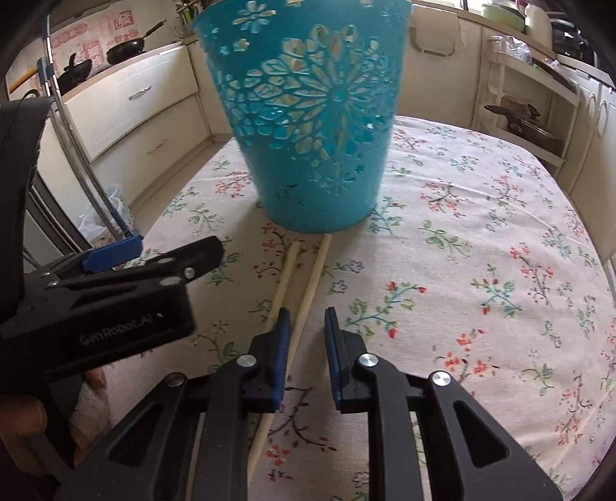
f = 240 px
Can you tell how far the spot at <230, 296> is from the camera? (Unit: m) 0.14 m
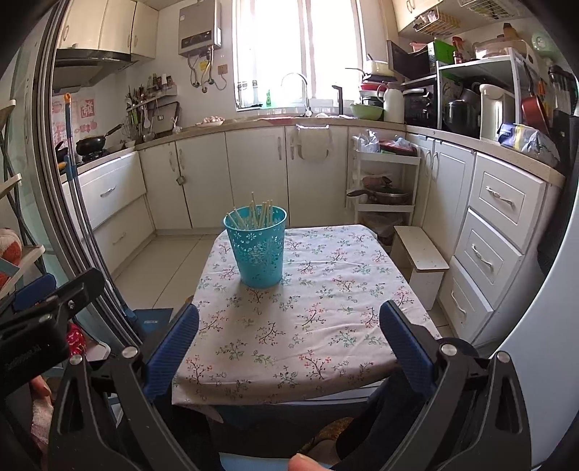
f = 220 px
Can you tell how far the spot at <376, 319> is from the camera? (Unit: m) 0.39 m
